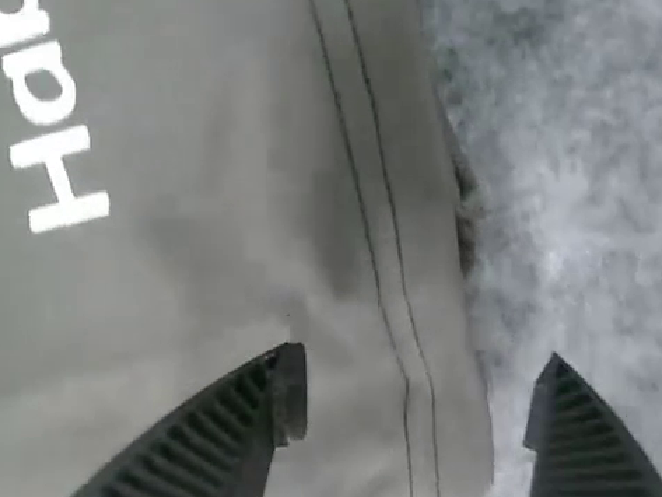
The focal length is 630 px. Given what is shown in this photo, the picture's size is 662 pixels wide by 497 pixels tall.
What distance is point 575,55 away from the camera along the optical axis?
13.9 cm

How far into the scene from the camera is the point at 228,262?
0.162 m

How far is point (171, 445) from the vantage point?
9.8cm

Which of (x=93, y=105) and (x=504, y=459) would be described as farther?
(x=504, y=459)

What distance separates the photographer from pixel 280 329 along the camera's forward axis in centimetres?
16.7

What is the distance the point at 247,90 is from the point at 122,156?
35mm

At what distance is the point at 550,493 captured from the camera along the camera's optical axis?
0.088m

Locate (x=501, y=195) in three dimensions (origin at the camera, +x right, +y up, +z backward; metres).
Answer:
(0.042, 0.013, -0.154)

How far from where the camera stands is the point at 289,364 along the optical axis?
0.408 feet

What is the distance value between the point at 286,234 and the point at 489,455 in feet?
0.299

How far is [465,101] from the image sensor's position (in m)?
0.146

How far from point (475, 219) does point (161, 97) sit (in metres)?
0.080

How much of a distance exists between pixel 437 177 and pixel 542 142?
2.6 centimetres

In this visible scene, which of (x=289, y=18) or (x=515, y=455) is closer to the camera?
(x=289, y=18)

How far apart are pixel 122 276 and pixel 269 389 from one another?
66 millimetres

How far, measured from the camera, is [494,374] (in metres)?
0.175

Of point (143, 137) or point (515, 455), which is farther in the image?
point (515, 455)

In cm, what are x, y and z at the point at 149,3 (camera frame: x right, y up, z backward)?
(-4.0, 5.3, -14.0)

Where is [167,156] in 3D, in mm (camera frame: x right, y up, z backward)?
(-39, 22, -153)

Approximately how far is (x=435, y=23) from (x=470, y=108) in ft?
0.068

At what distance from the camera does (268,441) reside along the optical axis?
11.5 cm
